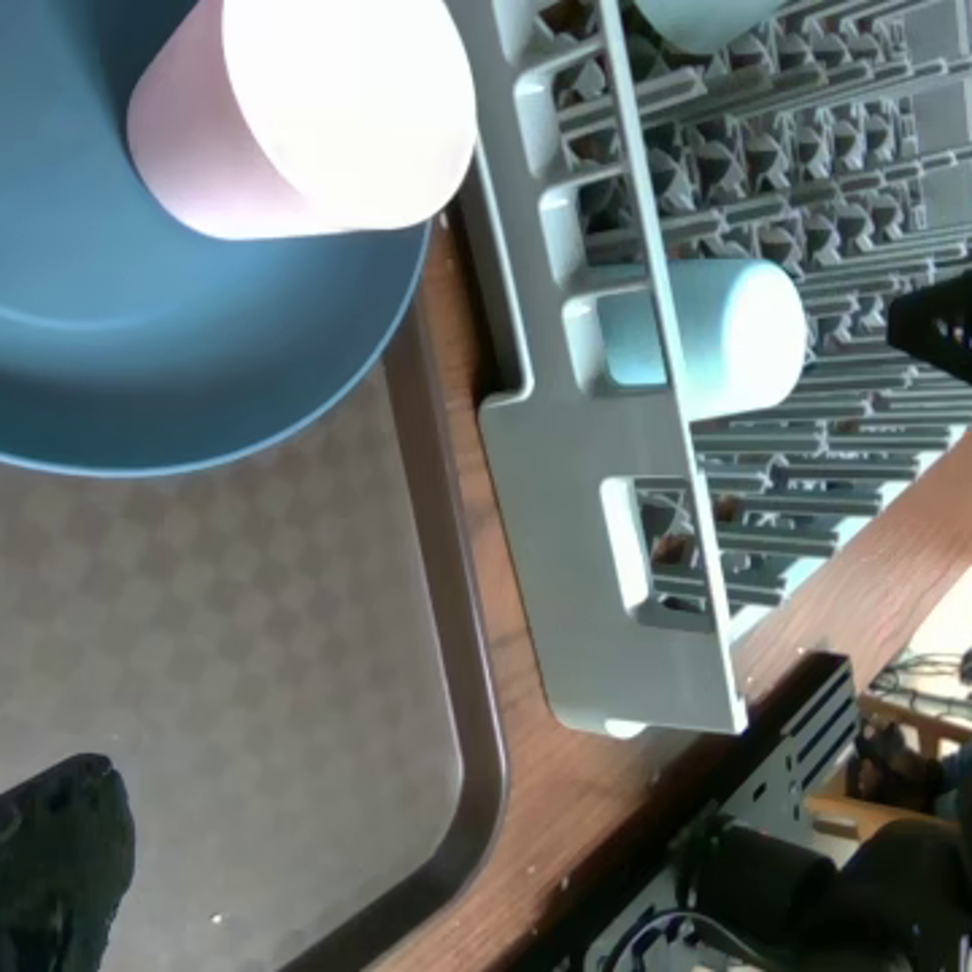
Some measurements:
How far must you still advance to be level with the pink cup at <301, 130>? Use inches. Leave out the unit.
6.2

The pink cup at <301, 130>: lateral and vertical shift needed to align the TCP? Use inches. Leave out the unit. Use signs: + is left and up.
2.3, 2.2

